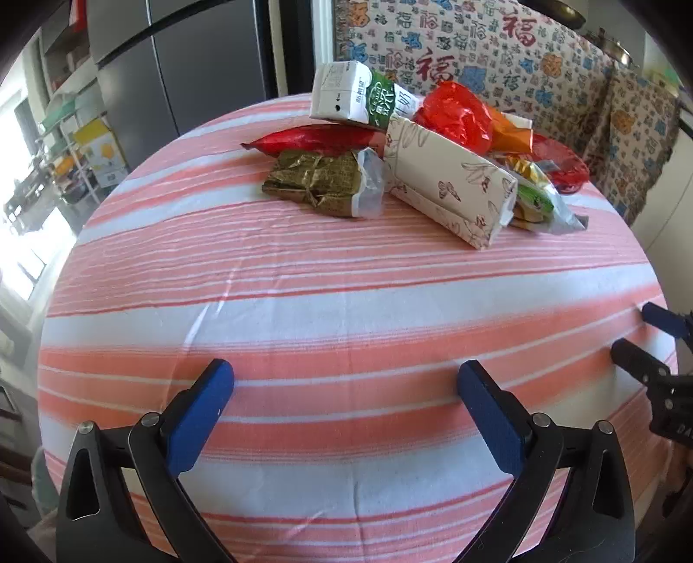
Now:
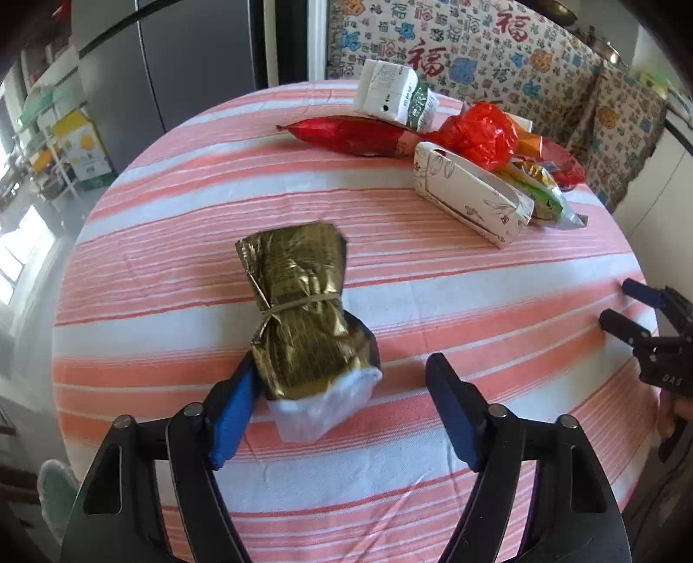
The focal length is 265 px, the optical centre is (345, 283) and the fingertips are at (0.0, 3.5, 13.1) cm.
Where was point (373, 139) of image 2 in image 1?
[342, 145]
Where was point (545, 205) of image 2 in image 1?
[532, 204]
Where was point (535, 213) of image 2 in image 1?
[524, 215]
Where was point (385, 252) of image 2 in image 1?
[332, 260]
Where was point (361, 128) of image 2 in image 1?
[329, 135]
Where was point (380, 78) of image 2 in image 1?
[330, 78]
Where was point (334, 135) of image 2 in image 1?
[301, 146]
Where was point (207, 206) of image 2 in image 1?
[178, 215]
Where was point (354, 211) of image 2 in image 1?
[303, 218]
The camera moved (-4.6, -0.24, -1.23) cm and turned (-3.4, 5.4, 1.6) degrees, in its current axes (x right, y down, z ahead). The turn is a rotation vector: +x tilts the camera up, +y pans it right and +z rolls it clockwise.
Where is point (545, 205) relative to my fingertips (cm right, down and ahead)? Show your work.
In image 1: (532, 204)
Lens distortion: too large to triangulate
Estimated depth ~ 15.3 cm
Right of the camera ~ 15.2 cm
Down from the camera ~ -5.9 cm
From the fingertips = (right, down, depth) - fingertips = (15.2, -5.9, 15.3) - (0.0, 3.5, 13.1) = (15.2, -9.4, 2.2) cm
If I closed now, would that point be between the fingertips? no
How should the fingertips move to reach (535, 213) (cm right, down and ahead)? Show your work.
In image 1: (524, 215)
Lens distortion: too large to triangulate
Estimated depth ~ 16.5 cm
Right of the camera ~ 15.1 cm
Down from the camera ~ -5.5 cm
From the fingertips = (right, down, depth) - fingertips = (15.1, -5.5, 16.5) - (0.0, 3.5, 13.1) = (15.1, -9.0, 3.4) cm
If I closed now, would that point be between the fingertips? no
